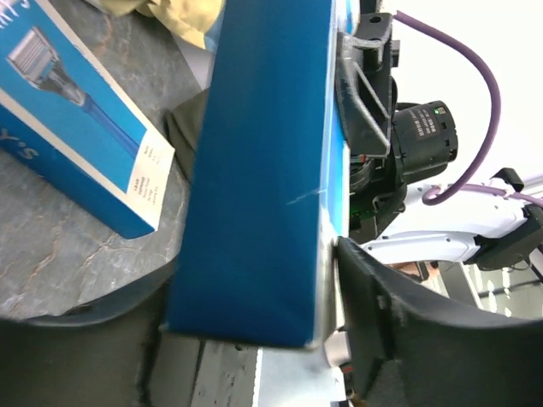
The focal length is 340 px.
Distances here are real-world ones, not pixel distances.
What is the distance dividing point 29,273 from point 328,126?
22.0 cm

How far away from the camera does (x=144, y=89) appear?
1.376 feet

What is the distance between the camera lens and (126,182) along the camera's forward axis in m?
0.28

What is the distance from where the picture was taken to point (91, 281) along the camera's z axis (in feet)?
0.84

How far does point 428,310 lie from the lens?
7.1 cm

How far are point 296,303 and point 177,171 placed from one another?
14.90 inches

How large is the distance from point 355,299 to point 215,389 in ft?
1.02

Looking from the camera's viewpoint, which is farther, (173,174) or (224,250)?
(173,174)

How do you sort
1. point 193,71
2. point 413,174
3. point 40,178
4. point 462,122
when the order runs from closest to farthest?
point 40,178, point 413,174, point 193,71, point 462,122

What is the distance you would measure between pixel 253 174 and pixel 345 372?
2.758ft

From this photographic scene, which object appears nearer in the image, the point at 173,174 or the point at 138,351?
the point at 138,351

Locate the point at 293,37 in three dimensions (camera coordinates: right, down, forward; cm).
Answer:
(0.7, -5.4, 10.8)

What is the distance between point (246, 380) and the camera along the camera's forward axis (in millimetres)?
414

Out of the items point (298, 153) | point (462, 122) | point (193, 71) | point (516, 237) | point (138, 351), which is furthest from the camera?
point (462, 122)

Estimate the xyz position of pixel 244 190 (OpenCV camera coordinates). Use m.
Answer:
(-0.007, -0.004, 0.092)

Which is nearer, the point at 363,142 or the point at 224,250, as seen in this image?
the point at 224,250

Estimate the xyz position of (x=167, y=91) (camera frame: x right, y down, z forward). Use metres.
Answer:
(-0.148, -0.159, 0.477)

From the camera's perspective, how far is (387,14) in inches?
8.40

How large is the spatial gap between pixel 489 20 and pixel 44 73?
64.8 centimetres

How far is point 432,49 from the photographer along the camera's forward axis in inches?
22.82

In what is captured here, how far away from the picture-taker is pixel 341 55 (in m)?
0.13

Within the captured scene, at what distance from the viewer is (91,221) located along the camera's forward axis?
0.28m

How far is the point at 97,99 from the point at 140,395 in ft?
0.89
